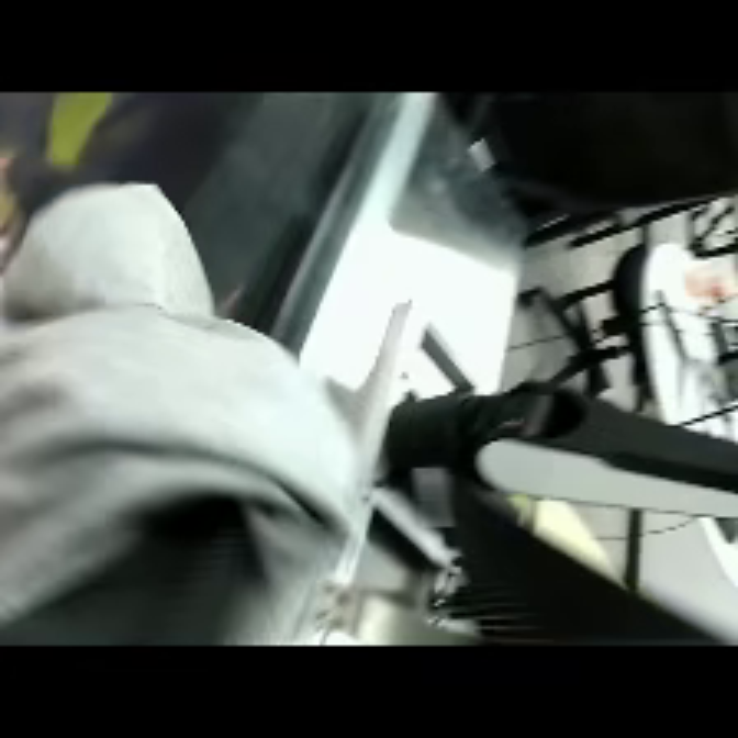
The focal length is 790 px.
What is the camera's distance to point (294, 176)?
0.69 m

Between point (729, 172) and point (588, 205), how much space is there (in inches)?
9.54

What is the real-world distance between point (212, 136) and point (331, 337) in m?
0.19

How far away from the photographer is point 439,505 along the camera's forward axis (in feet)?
2.28

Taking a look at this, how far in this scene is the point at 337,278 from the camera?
709mm

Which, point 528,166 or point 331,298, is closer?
point 331,298

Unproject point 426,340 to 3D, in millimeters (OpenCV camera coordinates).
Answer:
(83, -40, 790)

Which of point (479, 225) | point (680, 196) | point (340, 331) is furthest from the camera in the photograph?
point (680, 196)

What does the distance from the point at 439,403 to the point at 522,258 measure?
17.81 inches

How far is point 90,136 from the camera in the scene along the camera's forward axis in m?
0.52

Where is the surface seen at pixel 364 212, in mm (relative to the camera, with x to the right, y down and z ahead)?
(20, -164, 768)

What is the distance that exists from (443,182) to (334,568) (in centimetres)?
50.4

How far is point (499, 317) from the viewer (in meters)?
0.95

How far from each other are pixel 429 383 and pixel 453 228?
0.23 meters

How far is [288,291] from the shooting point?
0.65 metres

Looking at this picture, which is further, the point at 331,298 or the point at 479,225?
the point at 479,225

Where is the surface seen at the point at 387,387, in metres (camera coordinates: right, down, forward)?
(0.039, 0.005, 0.715)

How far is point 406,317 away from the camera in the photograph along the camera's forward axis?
784 millimetres

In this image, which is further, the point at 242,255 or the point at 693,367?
the point at 693,367

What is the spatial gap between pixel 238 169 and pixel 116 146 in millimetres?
122

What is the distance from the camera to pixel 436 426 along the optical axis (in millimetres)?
639

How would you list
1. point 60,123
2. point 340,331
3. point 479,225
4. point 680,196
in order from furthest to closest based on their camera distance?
1. point 680,196
2. point 479,225
3. point 340,331
4. point 60,123

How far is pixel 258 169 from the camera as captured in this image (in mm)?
652
